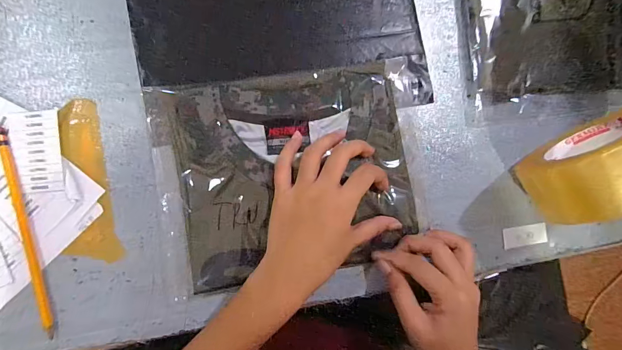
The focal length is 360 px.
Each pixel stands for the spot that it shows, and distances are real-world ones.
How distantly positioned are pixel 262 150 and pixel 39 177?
0.639ft

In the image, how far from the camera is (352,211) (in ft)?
0.963

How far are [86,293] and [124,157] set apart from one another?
0.123m

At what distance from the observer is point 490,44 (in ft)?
1.174

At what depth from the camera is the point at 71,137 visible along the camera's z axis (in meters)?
0.315

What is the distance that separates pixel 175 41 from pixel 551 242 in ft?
1.400

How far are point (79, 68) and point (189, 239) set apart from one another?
0.604 feet

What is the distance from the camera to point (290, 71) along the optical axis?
33.4cm

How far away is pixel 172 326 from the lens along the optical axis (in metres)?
0.320

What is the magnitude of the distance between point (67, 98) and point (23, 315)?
0.193 meters

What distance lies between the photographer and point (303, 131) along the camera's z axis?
0.325 metres

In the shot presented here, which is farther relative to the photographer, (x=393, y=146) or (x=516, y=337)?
(x=516, y=337)

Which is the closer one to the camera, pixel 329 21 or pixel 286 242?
pixel 286 242

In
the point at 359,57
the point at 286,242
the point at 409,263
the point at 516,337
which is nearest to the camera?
the point at 286,242

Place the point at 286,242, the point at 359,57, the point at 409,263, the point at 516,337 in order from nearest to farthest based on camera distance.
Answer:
the point at 286,242 → the point at 409,263 → the point at 359,57 → the point at 516,337

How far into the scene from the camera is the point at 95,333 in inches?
12.21

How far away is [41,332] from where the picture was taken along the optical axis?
308mm

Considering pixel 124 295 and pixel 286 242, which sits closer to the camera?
pixel 286 242

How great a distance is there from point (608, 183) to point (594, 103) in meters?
0.171

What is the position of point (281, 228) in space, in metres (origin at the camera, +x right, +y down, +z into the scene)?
(-0.024, 0.043, 0.289)

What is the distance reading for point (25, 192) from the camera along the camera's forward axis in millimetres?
309

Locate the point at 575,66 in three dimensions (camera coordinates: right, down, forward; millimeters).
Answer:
(276, -114, 371)

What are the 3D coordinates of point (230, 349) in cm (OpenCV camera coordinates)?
(-6.5, 14.0, 28.5)
